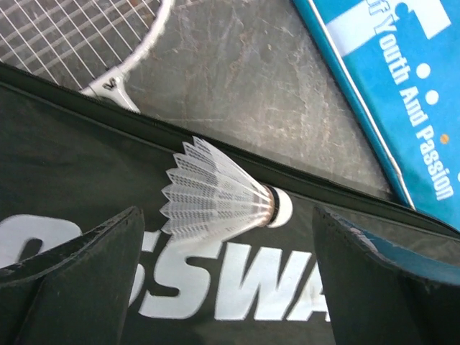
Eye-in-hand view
Q: For the racket to stay on its side of the gripper but get farther away, must it move left or right in the camera's view?
A: Left
Q: If the white shuttlecock stays put and the racket is nudged so they separate, which way is the racket nudged, left or right, as the camera sees it?
A: Left
